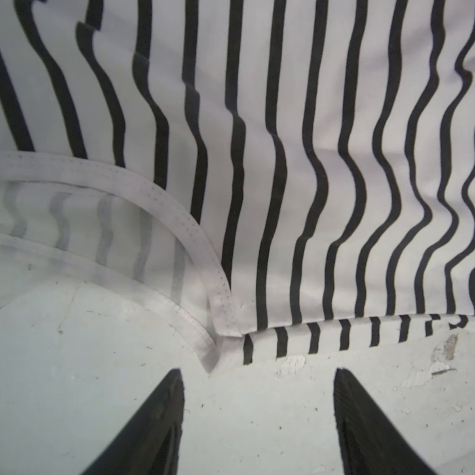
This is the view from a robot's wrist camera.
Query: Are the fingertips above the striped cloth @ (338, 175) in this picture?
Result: no
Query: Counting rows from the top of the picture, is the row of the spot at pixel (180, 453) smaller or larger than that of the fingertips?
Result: larger
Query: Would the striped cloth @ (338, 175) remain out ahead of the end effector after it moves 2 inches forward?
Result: yes
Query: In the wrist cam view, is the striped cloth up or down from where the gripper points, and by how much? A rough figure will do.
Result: 2 inches up
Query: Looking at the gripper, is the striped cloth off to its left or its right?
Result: right
